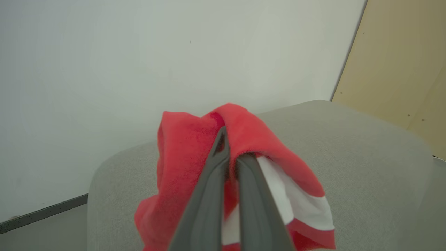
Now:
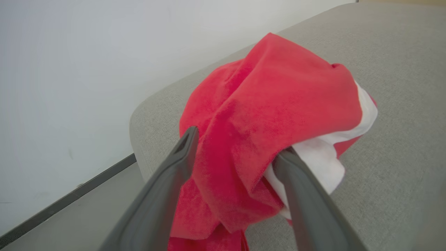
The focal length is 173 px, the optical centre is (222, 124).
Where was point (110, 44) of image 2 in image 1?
[98, 90]
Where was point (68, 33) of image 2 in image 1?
[60, 72]
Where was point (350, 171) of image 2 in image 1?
out of view
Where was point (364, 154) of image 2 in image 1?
out of view
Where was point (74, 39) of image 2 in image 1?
[63, 79]
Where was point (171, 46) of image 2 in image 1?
[157, 102]
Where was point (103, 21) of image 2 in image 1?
[98, 70]
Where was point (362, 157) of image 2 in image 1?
out of view
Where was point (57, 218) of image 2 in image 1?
out of view
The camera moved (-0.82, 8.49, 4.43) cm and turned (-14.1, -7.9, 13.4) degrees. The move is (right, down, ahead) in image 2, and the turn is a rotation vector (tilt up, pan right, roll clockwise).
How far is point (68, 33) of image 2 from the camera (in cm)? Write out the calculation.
In image 1: (60, 72)
Lens distortion: too large to triangulate
Estimated depth ≈ 44.8 cm
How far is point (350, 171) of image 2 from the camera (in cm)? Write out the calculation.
In image 1: out of view, so can't triangulate
Estimated depth ≈ 18.4 cm
